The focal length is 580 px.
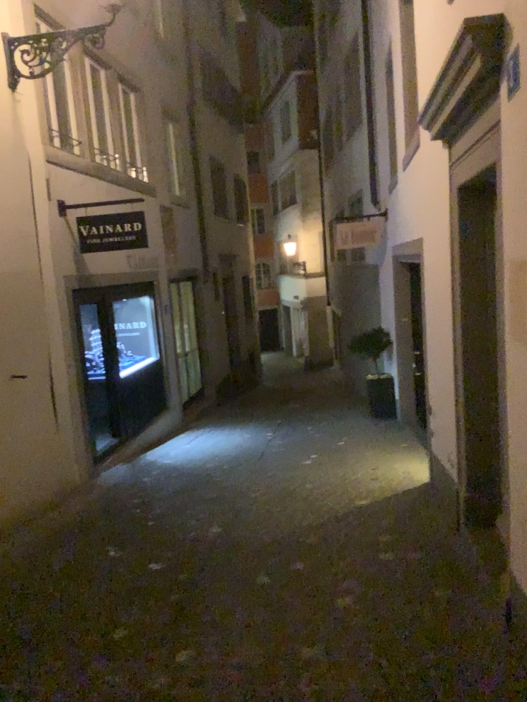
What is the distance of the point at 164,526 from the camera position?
4.56m

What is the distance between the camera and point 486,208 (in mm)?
3617

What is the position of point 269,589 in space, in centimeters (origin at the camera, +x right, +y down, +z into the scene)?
(4, 147, 344)

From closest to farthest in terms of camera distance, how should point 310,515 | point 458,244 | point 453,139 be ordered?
point 453,139 < point 458,244 < point 310,515

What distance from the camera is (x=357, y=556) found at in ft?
12.6

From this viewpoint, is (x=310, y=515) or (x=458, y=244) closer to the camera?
(x=458, y=244)

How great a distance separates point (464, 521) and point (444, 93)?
287 centimetres

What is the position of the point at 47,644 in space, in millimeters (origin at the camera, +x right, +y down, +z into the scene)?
(-1089, 1522, 2916)

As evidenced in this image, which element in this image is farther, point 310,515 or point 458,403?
point 310,515

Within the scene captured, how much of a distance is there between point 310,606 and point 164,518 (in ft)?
6.19

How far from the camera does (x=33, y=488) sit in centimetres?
473

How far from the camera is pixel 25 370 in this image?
4.74m

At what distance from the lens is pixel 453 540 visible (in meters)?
3.93

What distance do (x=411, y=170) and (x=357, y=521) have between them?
2774 mm

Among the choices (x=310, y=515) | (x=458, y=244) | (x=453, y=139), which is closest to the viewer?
(x=453, y=139)

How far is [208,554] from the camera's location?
159 inches

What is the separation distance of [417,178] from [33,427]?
3681 millimetres

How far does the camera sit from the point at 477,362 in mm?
3857

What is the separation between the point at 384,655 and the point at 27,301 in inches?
147

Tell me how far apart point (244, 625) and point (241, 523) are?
1594 mm

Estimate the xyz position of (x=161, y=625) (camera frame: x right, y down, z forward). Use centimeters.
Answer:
(-54, 151, 308)

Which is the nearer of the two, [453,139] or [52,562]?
[453,139]

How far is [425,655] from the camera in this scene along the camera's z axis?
265 centimetres
